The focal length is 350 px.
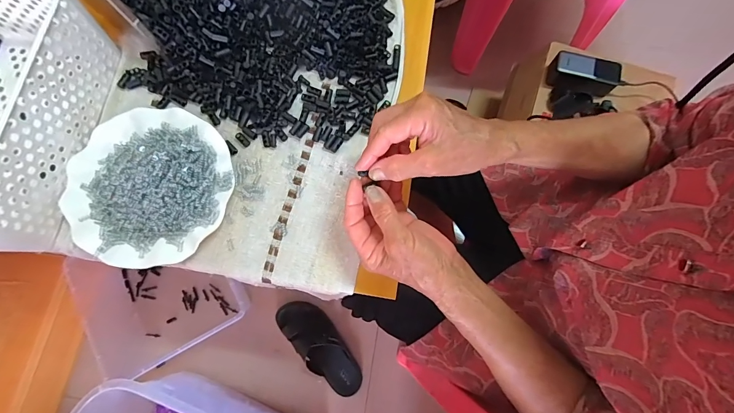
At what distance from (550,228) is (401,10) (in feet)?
1.13

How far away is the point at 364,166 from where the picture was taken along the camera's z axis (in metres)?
0.34

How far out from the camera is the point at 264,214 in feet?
1.35

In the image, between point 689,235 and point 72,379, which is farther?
point 72,379

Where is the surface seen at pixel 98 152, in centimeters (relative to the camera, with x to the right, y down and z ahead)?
(-31.3, -6.3, 41.1)

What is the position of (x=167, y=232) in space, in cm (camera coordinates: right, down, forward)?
(-21.9, 2.9, 38.7)

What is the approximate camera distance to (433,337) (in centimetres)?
46.9

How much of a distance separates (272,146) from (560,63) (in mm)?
640

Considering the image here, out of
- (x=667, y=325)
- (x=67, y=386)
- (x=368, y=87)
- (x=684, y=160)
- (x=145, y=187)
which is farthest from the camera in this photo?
(x=67, y=386)

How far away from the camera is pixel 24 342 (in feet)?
2.22

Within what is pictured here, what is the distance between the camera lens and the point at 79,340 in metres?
0.81

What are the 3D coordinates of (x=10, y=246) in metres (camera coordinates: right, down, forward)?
(-0.356, 0.040, 0.352)

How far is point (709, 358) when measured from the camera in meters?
0.22

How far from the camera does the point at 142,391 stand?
0.59 meters

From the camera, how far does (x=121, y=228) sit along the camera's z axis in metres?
0.39

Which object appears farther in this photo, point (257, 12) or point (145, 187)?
point (257, 12)

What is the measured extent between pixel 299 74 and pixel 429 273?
0.30 metres

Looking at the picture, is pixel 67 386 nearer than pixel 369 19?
No

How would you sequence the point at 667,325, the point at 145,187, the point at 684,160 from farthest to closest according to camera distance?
the point at 145,187
the point at 684,160
the point at 667,325

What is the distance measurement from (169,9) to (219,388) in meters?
0.75

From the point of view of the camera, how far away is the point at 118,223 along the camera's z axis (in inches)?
15.13
